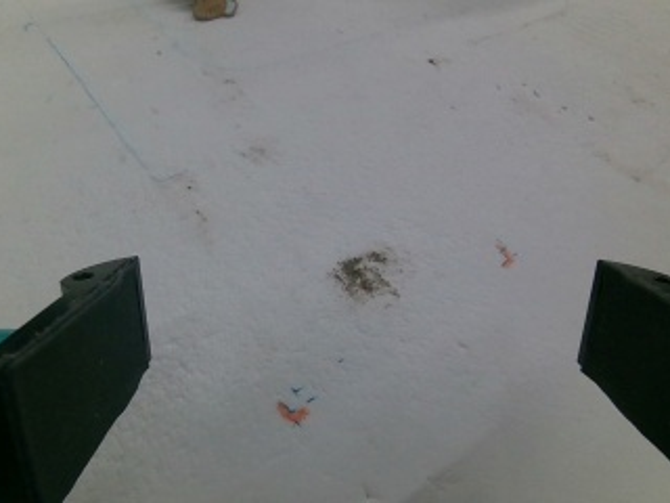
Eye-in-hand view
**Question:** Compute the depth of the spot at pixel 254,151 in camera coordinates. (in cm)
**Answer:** 19.1 cm.

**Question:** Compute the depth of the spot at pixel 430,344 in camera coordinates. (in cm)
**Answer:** 14.4 cm.

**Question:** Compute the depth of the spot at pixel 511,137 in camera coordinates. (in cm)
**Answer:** 22.0 cm.

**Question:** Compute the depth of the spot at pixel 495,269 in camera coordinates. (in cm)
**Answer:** 16.7 cm.

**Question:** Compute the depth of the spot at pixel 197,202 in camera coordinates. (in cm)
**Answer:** 16.9 cm.

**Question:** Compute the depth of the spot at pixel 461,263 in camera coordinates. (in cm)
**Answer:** 16.7 cm.

